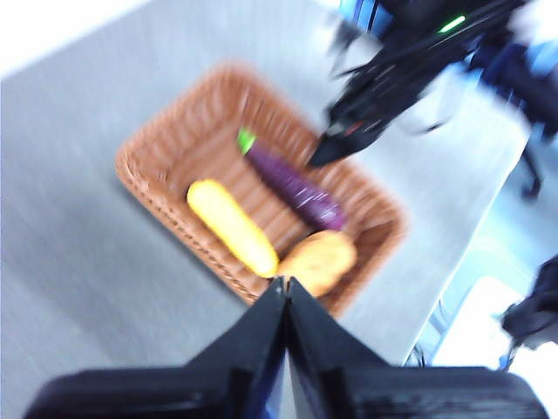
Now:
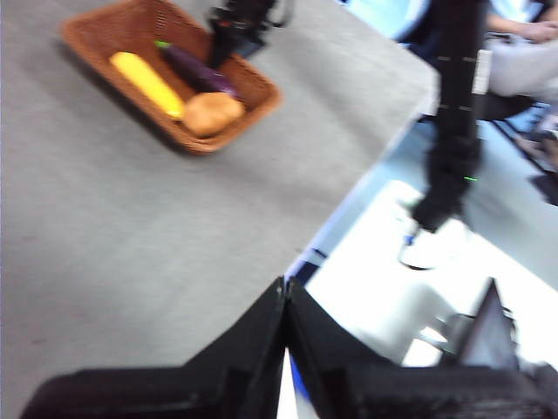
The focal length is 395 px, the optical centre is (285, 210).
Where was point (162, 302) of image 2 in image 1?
out of view
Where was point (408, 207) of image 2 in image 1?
[500, 318]
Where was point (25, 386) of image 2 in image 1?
out of view
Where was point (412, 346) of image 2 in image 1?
out of view
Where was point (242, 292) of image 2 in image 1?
out of view
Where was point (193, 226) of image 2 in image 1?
hidden
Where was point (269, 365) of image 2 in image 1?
on the gripper
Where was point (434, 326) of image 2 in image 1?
out of view
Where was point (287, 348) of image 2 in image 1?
on the gripper
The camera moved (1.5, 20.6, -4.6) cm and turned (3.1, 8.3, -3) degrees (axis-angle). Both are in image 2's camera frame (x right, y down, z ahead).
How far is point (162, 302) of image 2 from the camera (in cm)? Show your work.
Match in image 1: out of view, so can't triangulate
Estimated depth ≈ 45.9 cm
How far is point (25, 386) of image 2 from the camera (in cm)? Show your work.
Match in image 1: out of view, so can't triangulate
Estimated depth ≈ 37.9 cm
